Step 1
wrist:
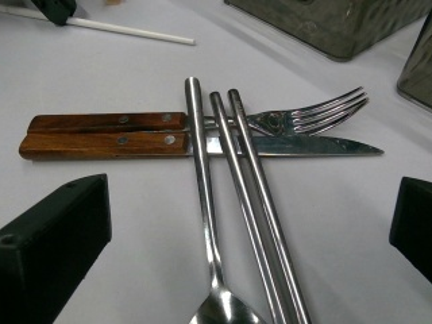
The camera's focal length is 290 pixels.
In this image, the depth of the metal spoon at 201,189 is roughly 5.9 inches.
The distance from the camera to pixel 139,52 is 9.5 inches.
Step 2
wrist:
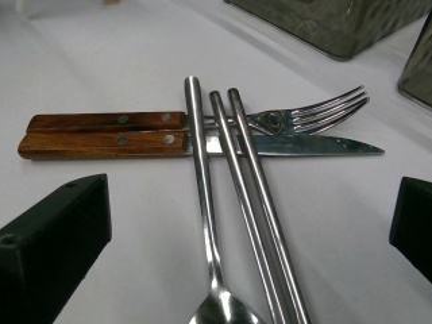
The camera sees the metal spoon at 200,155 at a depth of 6.2 inches.
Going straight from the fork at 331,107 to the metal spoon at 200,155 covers 3.3 inches.
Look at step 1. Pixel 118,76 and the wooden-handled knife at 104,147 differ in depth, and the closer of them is the wooden-handled knife at 104,147.
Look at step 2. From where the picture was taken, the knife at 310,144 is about 6.3 inches away.
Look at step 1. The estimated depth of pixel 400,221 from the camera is 3.5 inches.
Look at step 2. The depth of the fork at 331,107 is 6.8 inches.
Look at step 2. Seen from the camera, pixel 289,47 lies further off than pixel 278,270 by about 4.0 inches.
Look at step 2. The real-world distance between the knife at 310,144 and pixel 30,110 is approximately 7.4 inches.
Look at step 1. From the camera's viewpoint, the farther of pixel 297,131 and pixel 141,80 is pixel 141,80.
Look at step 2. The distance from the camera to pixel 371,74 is 7.8 inches.
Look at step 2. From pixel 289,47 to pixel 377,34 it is 2.5 inches.
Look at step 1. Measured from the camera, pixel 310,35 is 8.6 inches away.
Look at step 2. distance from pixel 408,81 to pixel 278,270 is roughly 5.7 inches
